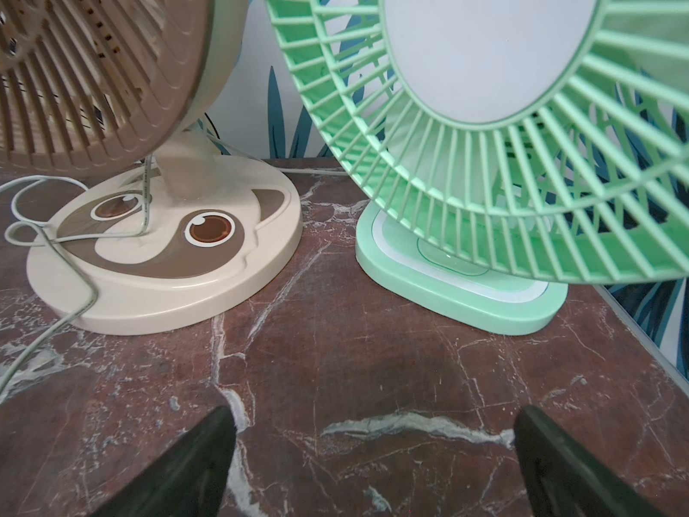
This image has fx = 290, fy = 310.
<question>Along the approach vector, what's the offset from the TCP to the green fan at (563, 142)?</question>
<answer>approximately 3.1cm</answer>
